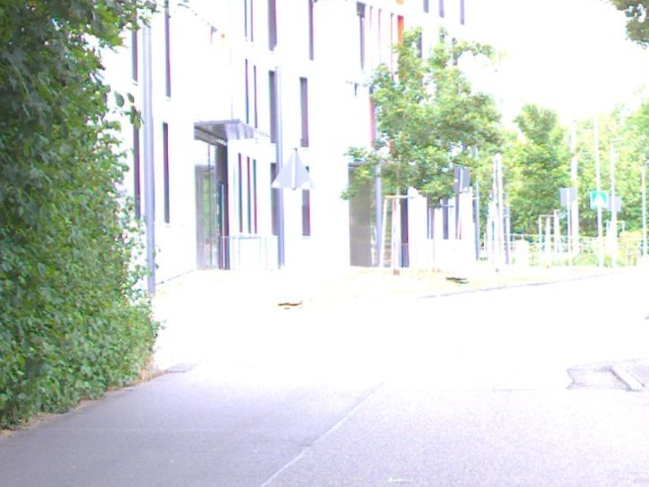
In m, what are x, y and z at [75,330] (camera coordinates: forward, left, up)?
(23.42, 1.89, -0.65)

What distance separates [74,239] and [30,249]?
892 mm

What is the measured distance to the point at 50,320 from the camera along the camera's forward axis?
2304cm

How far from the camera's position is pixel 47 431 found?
22.9 metres

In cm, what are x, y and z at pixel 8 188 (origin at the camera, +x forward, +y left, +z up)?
(2278, 233, 40)

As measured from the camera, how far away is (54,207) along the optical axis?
2290cm

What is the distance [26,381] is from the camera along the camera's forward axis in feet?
72.2

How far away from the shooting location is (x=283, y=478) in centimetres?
1865

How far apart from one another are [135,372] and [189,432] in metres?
4.94

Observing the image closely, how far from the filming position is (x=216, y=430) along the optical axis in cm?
2283

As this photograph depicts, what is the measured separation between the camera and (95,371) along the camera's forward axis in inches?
985

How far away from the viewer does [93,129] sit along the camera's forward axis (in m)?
23.1

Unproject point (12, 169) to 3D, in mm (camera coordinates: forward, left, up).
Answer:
(23034, 2328, 550)

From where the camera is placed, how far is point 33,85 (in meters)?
22.4
